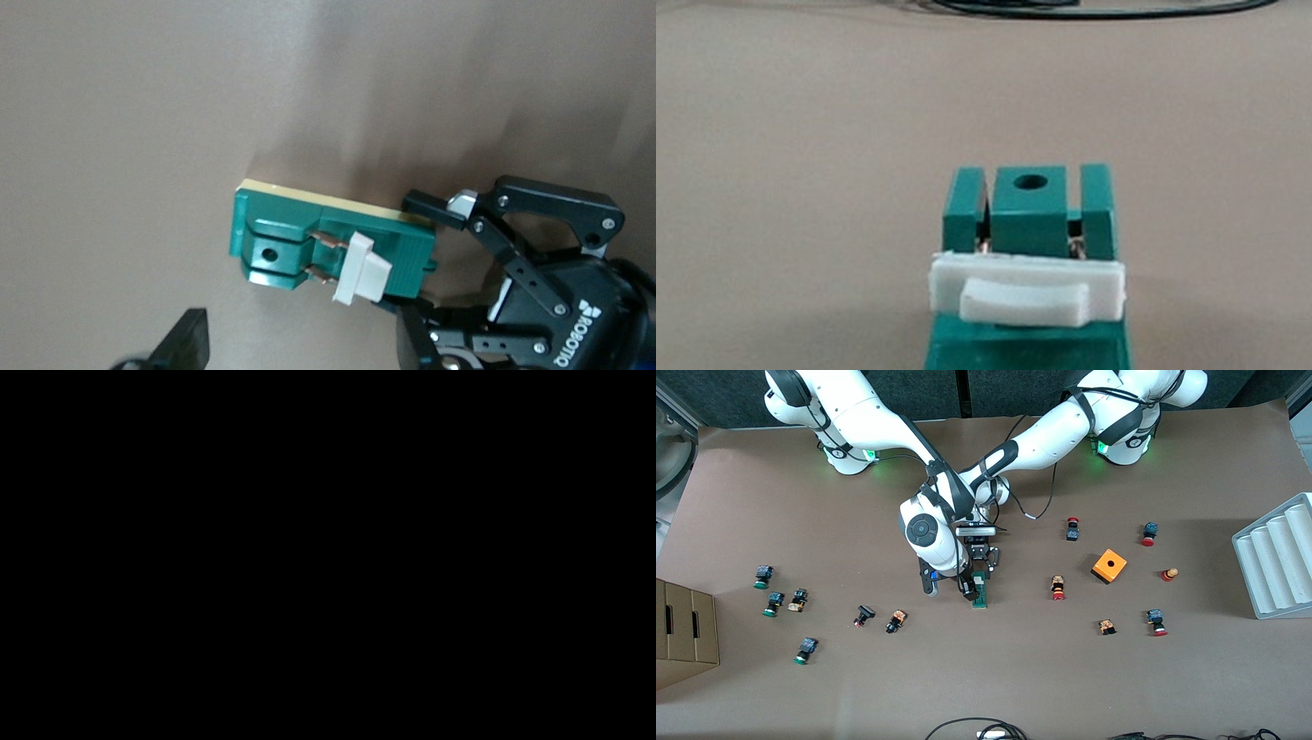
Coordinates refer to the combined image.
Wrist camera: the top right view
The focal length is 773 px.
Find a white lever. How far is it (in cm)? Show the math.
Pixel: (1030, 293)
Edge pixels: (930, 284), (1122, 297)
Size in the image = √((1122 − 930)² + (297 − 284)²) = 192 px
Physical size ≈ 3.8 cm
Distance = focal length × physical size / size in the image = 773 × 3.8 / 192 = 15.3 cm
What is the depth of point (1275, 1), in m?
0.558
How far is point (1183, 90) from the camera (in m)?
0.397
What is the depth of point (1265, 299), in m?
0.233
